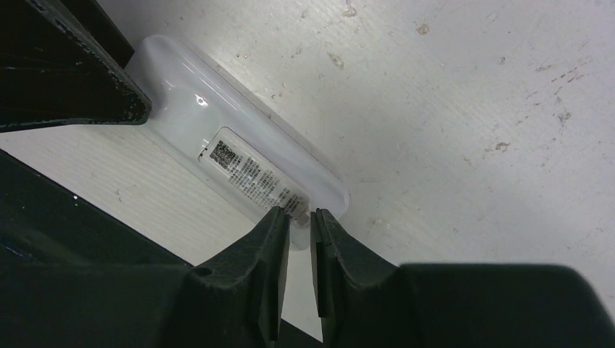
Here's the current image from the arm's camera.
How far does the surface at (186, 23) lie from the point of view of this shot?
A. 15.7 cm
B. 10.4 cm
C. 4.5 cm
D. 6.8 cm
A.

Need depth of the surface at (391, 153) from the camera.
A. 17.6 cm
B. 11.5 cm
A.

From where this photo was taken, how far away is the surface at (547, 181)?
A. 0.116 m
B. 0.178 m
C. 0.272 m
B.

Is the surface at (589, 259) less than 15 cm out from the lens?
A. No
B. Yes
A.

